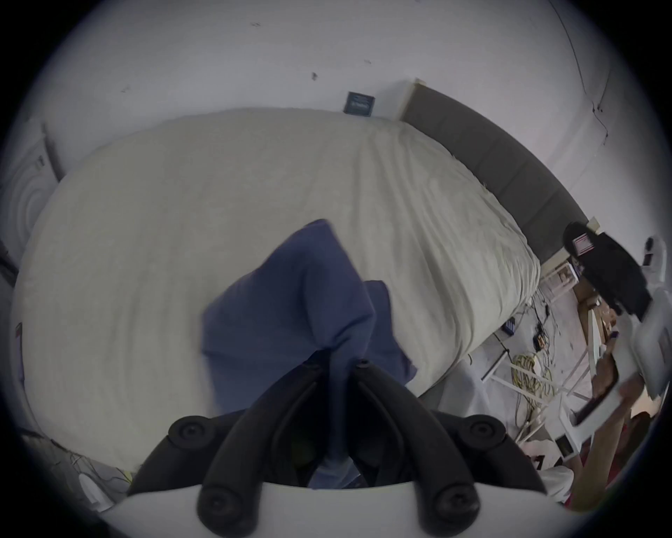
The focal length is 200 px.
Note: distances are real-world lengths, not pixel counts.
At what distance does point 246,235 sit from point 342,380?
280mm

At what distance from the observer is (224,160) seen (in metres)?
0.39

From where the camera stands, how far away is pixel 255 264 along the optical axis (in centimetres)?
27.7

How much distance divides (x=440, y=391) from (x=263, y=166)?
610 millimetres

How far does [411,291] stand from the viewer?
323 millimetres

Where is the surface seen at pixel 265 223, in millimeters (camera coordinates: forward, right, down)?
(320, -121, -78)

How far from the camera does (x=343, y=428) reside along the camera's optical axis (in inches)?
3.21

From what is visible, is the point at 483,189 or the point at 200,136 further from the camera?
the point at 483,189

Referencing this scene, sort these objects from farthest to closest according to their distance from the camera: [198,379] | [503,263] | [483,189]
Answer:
1. [483,189]
2. [503,263]
3. [198,379]

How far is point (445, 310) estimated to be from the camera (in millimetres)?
319

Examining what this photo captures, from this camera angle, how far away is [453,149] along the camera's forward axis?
730 millimetres

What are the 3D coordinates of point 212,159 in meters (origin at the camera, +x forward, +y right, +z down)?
(0.387, -0.310, -0.275)

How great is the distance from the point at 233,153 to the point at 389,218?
1.395 ft

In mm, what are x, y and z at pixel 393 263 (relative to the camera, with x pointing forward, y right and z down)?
(342, 102, -11)

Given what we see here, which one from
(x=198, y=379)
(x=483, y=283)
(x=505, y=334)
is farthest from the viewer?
(x=505, y=334)

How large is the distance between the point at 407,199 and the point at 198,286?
475 millimetres

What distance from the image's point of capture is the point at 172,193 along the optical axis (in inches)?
12.06

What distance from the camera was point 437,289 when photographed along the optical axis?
33.7 cm

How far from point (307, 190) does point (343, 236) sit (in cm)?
13.4

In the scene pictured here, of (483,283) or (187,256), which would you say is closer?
(187,256)

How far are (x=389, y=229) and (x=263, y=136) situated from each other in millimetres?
479

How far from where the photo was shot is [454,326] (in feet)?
1.01

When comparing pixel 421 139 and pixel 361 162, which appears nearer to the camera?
pixel 361 162
